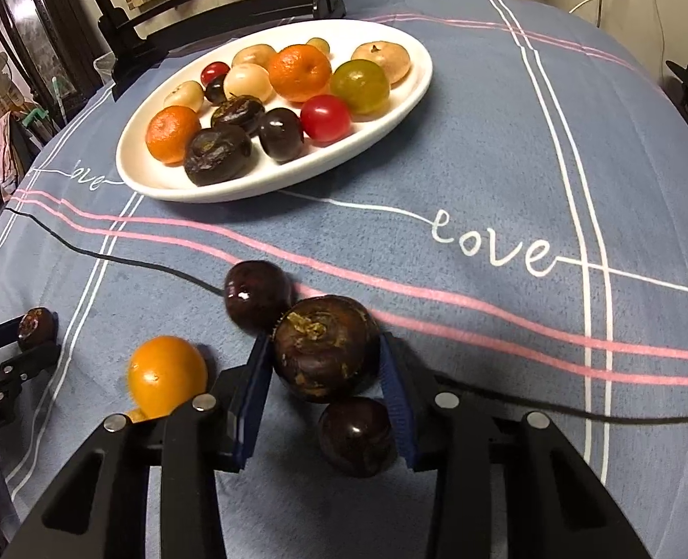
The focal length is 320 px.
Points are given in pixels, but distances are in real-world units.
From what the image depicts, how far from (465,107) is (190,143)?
0.19 m

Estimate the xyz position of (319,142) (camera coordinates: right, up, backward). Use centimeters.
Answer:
(-1.4, 8.3, -17.8)

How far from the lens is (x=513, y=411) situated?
0.10 m

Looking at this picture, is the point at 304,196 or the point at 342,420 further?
the point at 304,196

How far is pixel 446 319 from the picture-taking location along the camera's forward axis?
0.13 metres

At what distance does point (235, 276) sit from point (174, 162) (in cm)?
13.6

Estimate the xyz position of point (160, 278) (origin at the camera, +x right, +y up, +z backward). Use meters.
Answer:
(-0.109, -0.001, -0.165)

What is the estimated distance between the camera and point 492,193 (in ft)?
0.49

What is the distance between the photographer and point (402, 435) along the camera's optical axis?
0.08 metres

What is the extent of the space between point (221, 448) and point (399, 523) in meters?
0.08

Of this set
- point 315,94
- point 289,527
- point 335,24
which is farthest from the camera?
point 335,24

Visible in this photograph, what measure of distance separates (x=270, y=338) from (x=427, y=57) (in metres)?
0.21

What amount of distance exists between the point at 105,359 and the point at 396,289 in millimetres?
175

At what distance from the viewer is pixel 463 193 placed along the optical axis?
0.507ft

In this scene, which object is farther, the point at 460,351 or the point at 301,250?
the point at 301,250

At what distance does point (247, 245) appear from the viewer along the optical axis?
0.17 m

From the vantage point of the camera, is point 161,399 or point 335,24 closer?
point 161,399

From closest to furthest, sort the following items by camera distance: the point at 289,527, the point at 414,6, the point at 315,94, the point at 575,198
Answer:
the point at 289,527
the point at 575,198
the point at 315,94
the point at 414,6

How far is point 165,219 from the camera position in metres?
0.19

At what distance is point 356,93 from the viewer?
0.17m

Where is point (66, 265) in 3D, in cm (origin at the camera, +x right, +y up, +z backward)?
(-23.4, 0.8, -18.9)

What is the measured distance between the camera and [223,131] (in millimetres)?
169

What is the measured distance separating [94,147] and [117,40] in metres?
0.23
